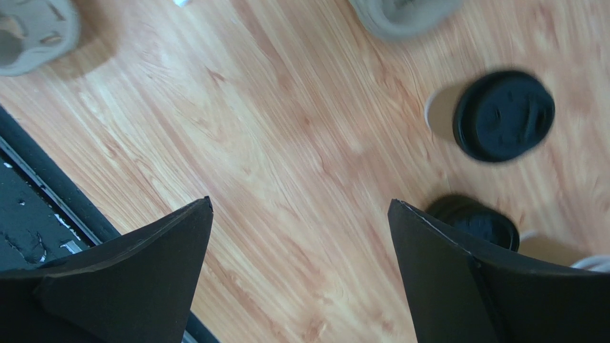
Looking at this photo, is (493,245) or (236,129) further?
(236,129)

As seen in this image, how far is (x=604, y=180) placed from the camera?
0.414m

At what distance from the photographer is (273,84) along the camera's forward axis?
13.41 inches

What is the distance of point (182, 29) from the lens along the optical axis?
318 millimetres

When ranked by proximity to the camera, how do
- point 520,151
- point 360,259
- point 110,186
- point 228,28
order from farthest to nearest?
point 360,259 > point 110,186 > point 228,28 > point 520,151

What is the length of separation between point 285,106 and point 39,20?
0.848 feet

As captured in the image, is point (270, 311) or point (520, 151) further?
point (270, 311)

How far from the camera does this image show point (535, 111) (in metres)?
0.269

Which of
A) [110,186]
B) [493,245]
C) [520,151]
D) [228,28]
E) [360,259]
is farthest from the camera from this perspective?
[360,259]

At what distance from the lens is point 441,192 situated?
0.394 metres

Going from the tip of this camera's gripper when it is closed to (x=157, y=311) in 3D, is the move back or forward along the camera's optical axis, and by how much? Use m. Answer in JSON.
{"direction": "back", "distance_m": 0.055}

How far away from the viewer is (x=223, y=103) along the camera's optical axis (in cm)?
34.1

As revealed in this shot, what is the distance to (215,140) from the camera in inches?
13.80

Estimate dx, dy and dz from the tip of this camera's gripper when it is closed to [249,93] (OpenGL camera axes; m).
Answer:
(-0.057, 0.102, -0.191)

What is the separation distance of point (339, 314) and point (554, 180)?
1.127 feet

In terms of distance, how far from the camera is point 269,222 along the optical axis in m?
0.383

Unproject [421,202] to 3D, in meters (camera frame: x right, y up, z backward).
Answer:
(0.155, -0.041, -0.395)

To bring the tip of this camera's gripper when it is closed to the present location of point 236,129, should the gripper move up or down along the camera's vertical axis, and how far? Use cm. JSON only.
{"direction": "up", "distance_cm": 6.4}

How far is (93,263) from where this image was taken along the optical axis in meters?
0.074

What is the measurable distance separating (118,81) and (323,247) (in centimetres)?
30.5

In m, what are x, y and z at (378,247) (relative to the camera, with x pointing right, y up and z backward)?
(0.102, -0.103, -0.407)

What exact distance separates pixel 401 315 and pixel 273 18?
42.3 centimetres

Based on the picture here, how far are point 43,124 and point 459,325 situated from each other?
1.359 feet

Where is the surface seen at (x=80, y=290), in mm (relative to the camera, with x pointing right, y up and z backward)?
(-45, -25, -62)

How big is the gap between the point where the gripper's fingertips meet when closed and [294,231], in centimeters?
24.7

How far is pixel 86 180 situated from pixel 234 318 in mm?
253

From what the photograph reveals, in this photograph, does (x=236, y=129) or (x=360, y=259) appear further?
(x=360, y=259)
